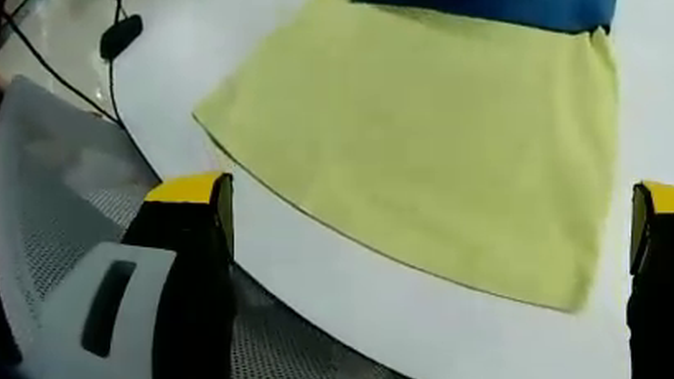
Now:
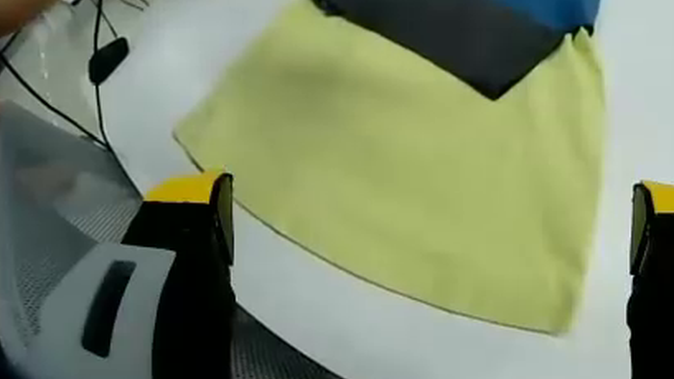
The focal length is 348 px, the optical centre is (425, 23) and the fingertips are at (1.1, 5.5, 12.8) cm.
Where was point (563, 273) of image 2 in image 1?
[578, 256]
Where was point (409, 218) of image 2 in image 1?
[431, 197]
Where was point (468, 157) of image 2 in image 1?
[490, 141]
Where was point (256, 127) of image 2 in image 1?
[279, 109]
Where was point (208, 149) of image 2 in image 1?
[230, 130]
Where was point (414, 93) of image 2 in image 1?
[438, 78]
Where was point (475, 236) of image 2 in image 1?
[494, 217]
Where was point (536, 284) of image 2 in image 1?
[551, 264]
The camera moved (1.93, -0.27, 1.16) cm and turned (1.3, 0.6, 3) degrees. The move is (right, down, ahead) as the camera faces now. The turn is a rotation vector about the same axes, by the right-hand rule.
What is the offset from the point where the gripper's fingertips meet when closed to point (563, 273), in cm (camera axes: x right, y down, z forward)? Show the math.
Same point in image 1: (578, 256)
Lens distortion: too large to triangulate
Depth by eye ≈ 14.9 cm
Right of the camera ≈ 7.8 cm
Down from the camera ≈ 14.3 cm
From the fingertips = (right, down, depth) − fingertips = (7.8, 14.3, 14.9) − (1.1, 5.5, 12.8) = (6.7, 8.8, 2.1) cm
Between the fingers? no
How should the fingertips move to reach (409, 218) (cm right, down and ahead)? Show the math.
Same point in image 1: (431, 197)
Lens distortion: too large to triangulate
Depth by eye ≈ 19.5 cm
Right of the camera ≈ -1.0 cm
Down from the camera ≈ 12.3 cm
From the fingertips = (right, down, depth) − fingertips = (-1.0, 12.3, 19.5) − (1.1, 5.5, 12.8) = (-2.1, 6.8, 6.7) cm
Between the fingers? no
